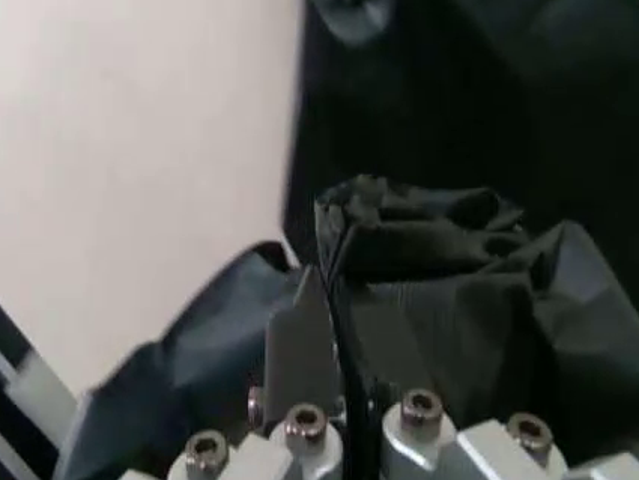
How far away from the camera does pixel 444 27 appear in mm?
387

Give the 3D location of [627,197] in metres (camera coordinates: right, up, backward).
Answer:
(0.234, 0.023, -0.394)

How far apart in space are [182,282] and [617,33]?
452 millimetres

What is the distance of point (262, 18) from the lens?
0.439m

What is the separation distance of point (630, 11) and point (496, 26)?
3.28 inches

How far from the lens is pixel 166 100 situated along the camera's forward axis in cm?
48.9

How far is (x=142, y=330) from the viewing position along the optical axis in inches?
24.61

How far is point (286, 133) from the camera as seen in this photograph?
475mm

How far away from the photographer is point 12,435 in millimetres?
1030

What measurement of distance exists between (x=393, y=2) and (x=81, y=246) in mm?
433

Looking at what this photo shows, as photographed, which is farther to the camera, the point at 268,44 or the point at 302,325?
the point at 268,44

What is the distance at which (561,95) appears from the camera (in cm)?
38.1

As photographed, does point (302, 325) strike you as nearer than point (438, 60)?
Yes

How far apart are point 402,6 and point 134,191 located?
32.6cm

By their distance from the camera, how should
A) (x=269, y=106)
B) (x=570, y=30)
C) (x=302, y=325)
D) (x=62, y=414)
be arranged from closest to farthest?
1. (x=302, y=325)
2. (x=570, y=30)
3. (x=269, y=106)
4. (x=62, y=414)

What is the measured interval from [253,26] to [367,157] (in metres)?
0.135

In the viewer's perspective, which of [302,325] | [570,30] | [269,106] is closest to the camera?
[302,325]

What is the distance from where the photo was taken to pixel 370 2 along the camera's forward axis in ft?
1.289

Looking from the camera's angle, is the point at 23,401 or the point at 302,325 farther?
the point at 23,401

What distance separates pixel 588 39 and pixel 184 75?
0.340 meters

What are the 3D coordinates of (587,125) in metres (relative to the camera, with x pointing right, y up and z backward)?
(0.197, 0.063, -0.384)

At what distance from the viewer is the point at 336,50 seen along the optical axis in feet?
1.351

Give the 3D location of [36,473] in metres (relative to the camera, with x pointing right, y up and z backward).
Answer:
(-0.652, -0.402, -1.035)
